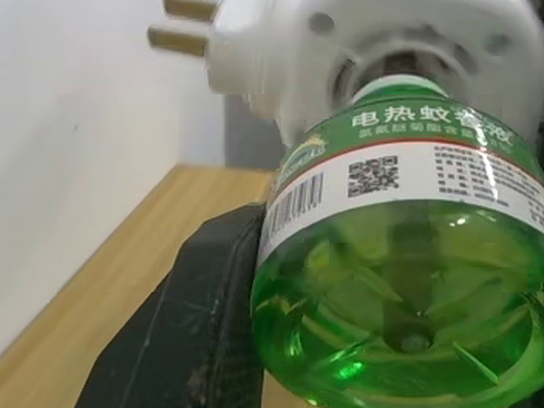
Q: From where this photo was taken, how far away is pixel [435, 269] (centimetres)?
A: 7.3 cm
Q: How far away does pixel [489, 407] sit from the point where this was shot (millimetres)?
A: 82 mm
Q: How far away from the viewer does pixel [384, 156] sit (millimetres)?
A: 74 mm
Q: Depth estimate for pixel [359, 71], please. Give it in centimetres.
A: 12.5 cm
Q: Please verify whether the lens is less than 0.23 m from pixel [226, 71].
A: yes
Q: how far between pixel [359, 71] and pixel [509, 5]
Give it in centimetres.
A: 3.3 cm
